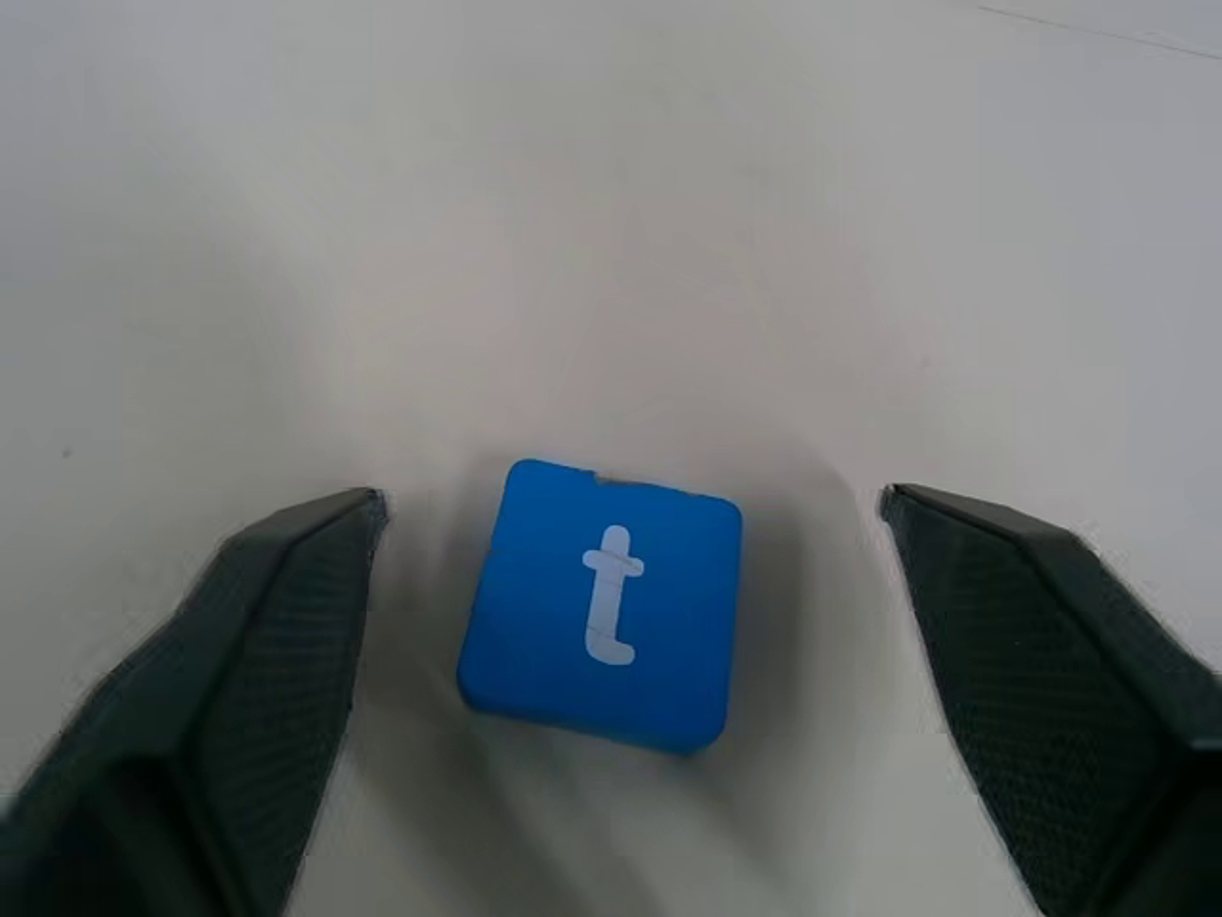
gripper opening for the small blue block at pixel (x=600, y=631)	0.031 m
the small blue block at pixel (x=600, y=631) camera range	0.089 m
